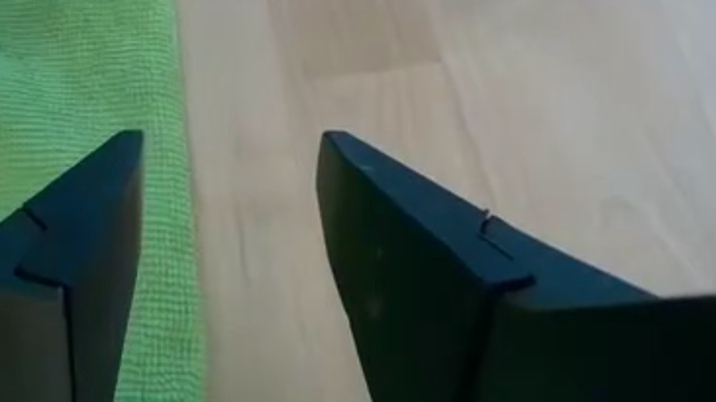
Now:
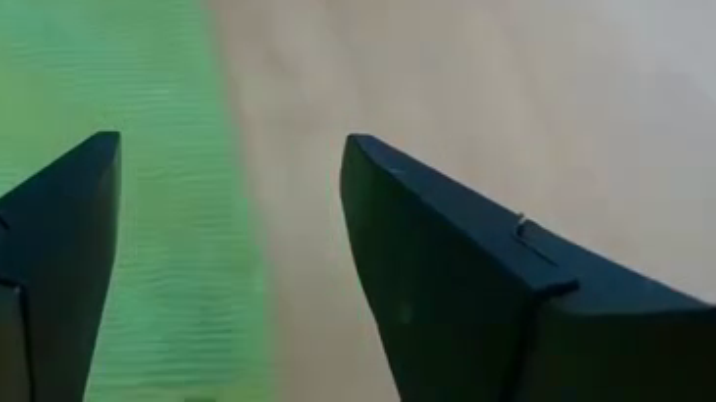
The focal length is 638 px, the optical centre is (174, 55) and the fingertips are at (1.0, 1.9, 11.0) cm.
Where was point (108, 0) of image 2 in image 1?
[91, 70]
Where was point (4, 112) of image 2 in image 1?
out of view
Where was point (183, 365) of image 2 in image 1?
out of view
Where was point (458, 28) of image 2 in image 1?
[418, 133]
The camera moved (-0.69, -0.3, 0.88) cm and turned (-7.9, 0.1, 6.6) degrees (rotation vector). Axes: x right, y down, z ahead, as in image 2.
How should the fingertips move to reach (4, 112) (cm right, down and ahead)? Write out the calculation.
In image 1: out of view, so can't triangulate
Depth by eye: about 17.5 cm
Right of the camera = (x - centre x) * depth / focal length = (4 - 174) * 17.5 / 638 = -4.7 cm
Down from the camera = (y - centre y) * depth / focal length = (112 - 55) * 17.5 / 638 = 1.6 cm
Offset = (right, down, depth) - fingertips = (-4.7, 1.6, 17.5) - (1.0, 1.9, 11.0) = (-5.7, -0.3, 6.5) cm
Between the fingers? no
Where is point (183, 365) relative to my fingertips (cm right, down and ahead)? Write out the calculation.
In image 1: out of view, so can't triangulate
Depth by eye: about 14.5 cm
Right of the camera = (x - centre x) * depth / focal length = (183 - 174) * 14.5 / 638 = 0.2 cm
Down from the camera = (y - centre y) * depth / focal length = (365 - 55) * 14.5 / 638 = 7.0 cm
Offset = (right, down, depth) - fingertips = (0.2, 7.0, 14.5) - (1.0, 1.9, 11.0) = (-0.8, 5.1, 3.5) cm
Between the fingers? no
